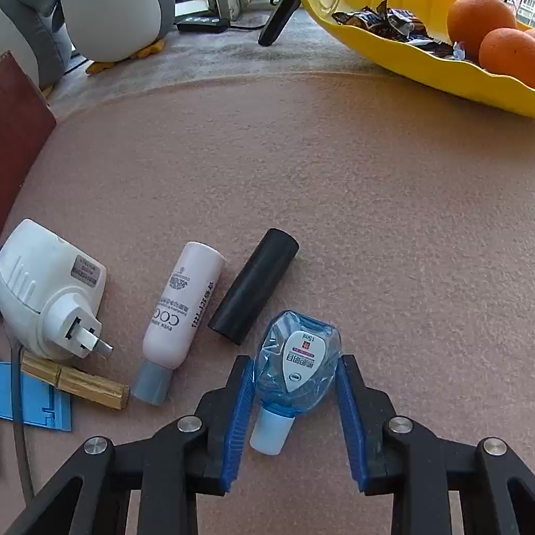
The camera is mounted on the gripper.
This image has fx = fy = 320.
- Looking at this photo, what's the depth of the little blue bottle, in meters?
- 0.11 meters.
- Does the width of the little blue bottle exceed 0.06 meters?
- No.
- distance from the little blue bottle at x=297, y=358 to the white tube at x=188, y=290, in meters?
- 0.05 meters.
